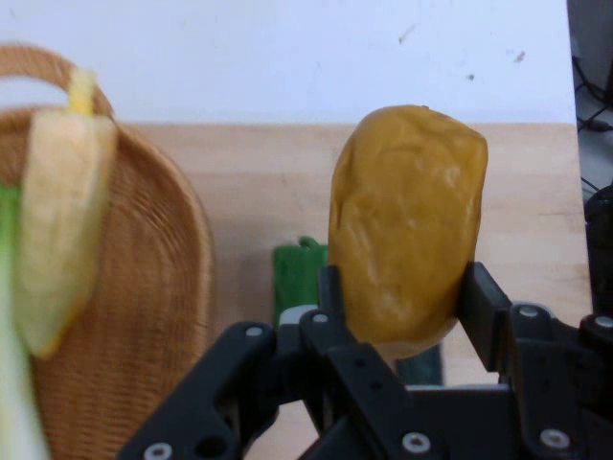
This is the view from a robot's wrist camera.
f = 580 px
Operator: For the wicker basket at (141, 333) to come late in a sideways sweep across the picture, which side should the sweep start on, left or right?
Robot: right
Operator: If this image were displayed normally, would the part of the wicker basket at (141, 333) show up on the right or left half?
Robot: left
